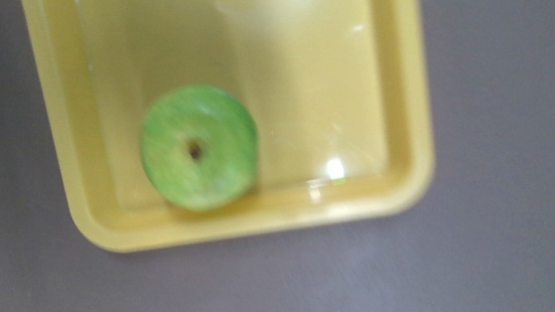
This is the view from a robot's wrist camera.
Width-wise, the green apple at (200, 135) comes in at 71 mm.
The tray at (310, 36) has a depth from the camera of 286 mm.
Taking depth into account, the green apple at (200, 135) and the tray at (310, 36) are 123 mm apart.
